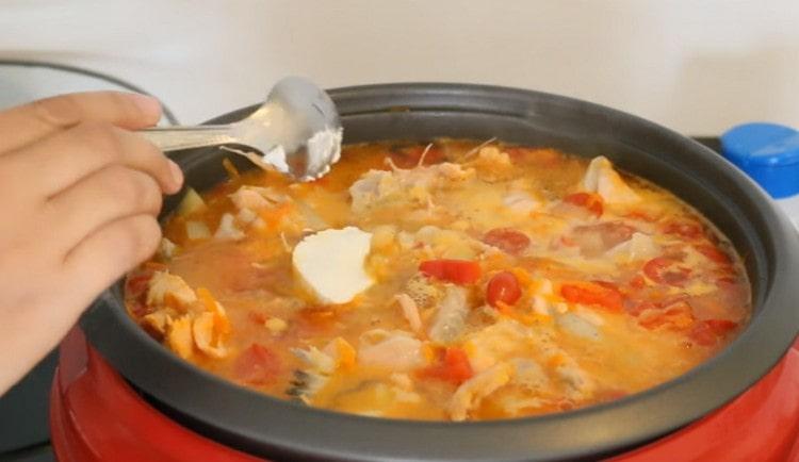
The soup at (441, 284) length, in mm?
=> Around 252mm, longest side.
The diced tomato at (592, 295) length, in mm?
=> Around 26mm, longest side.
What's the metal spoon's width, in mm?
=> That'd be about 32mm.
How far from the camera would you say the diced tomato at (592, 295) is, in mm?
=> I'd say 649mm.
